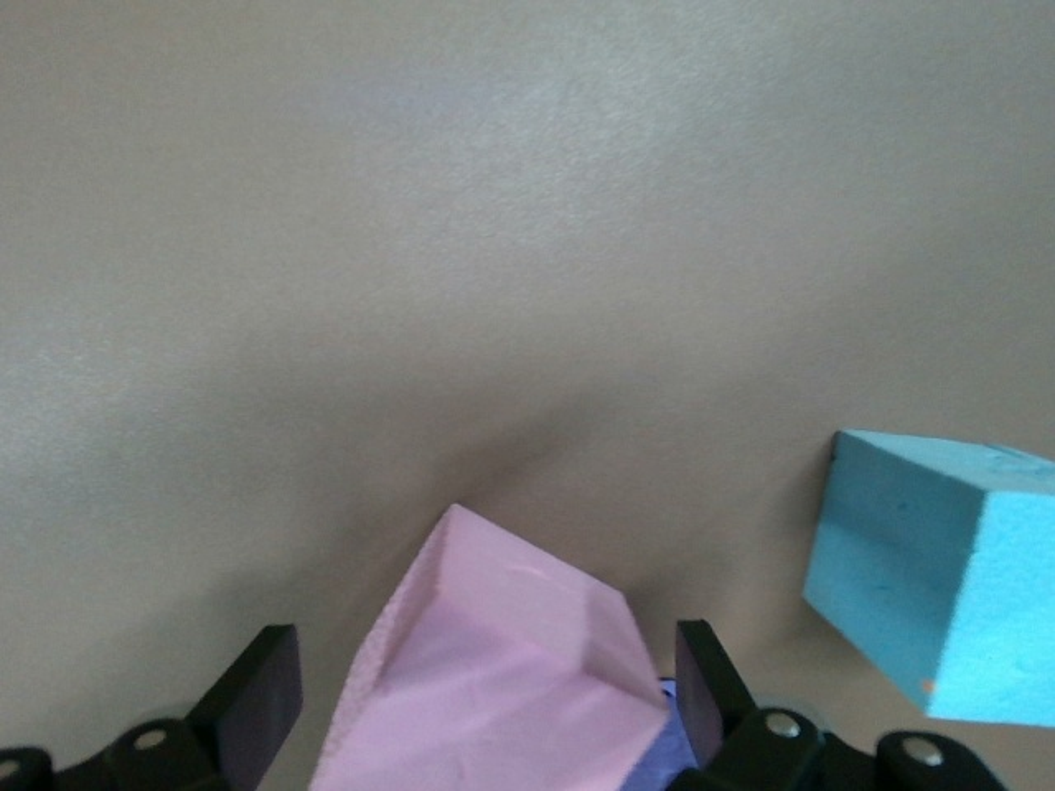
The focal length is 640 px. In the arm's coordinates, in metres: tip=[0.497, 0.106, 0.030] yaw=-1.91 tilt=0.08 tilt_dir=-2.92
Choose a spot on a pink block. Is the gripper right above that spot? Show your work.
Pink block: at (503, 674)
Going straight down, the gripper lands at: (489, 630)
Gap right in the picture ≈ 0.003 m
Gap up in the picture ≈ 0.013 m, ignoring height (the point only appears below the landing spot because of the viewpoint)
Picture right, in the arm's axes = (cos(yaw), sin(yaw)) = (cos(-1.91), sin(-1.91)) = (-0.333, -0.943)
Picture up, in the arm's axes = (-sin(yaw), cos(yaw)) = (0.943, -0.333)
Move = gap right · picture right + gap up · picture up = 0.003 · (-0.333, -0.943) + 0.013 · (0.943, -0.333) = (0.011, -0.007) m
New position = tip + move = (0.497, 0.106) + (0.011, -0.007) = (0.508, 0.099) m
Length of the move = √(0.011² + (-0.007)²) = 0.013 m
Lined up (within 0.02 m)? 0.013 < 0.02, so yes
